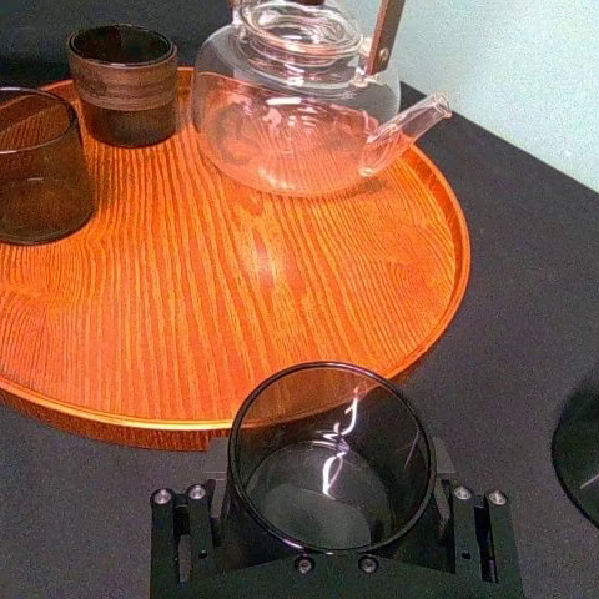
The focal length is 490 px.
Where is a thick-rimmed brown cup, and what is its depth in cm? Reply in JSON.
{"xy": [124, 65], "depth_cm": 30.7}
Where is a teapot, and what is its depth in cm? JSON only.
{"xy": [296, 94], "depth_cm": 28.8}
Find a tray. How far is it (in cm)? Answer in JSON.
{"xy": [129, 331], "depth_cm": 24.3}
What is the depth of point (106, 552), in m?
0.179
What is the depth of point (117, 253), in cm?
27.8
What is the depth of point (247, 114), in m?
0.299
